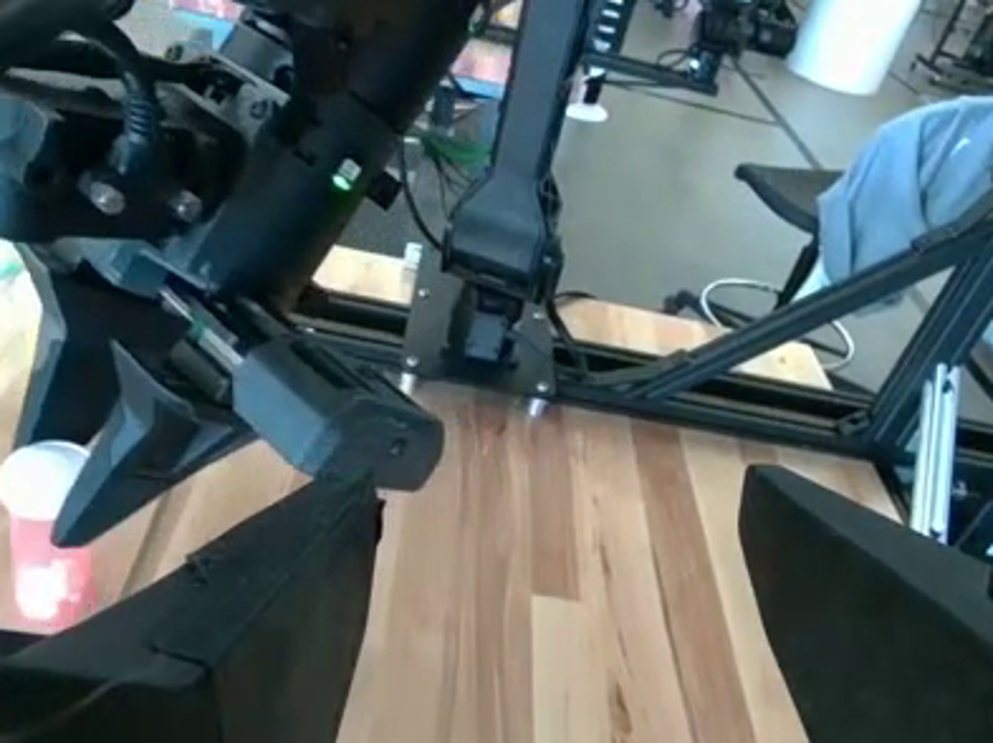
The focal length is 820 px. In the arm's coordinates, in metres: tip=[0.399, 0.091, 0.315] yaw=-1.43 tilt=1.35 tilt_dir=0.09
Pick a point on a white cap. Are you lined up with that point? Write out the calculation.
White cap: pixel (36, 471)
Going straight down, the gripper lands: below the image
Offset right in the image ~ -0.148 m
Offset up in the image ~ 0.140 m
Image right, in the arm's axes = (cos(yaw), sin(yaw)) = (cos(-1.43), sin(-1.43)) = (0.140, -0.990)
Image up, in the arm's axes = (-sin(yaw), cos(yaw)) = (0.990, 0.140)
Move = offset right * image right + offset up * image up = -0.148 * (0.140, -0.990) + 0.140 * (0.990, 0.140) = (0.118, 0.166) m
Goal = tip + move = (0.399, 0.091) + (0.118, 0.166) = (0.517, 0.257) m
Length of the move = sqrt(0.118**2 + 0.166**2) = 0.204 m
Lined up (within 0.02 m)? 0.204 >= 0.02, so no
